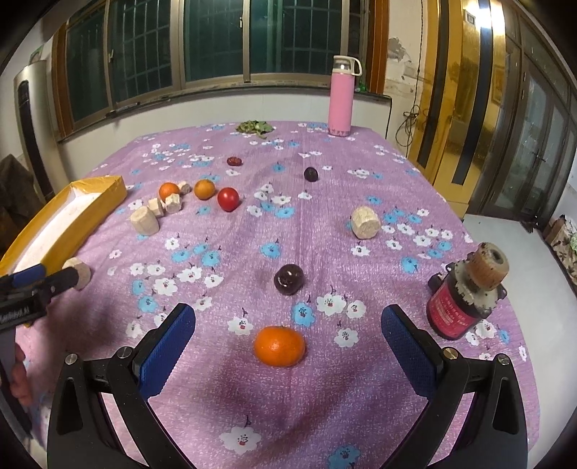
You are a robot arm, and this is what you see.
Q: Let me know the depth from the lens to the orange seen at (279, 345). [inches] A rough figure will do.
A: 5in
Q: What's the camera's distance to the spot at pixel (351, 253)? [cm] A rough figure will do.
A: 23cm
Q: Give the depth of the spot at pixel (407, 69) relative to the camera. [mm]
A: 907mm
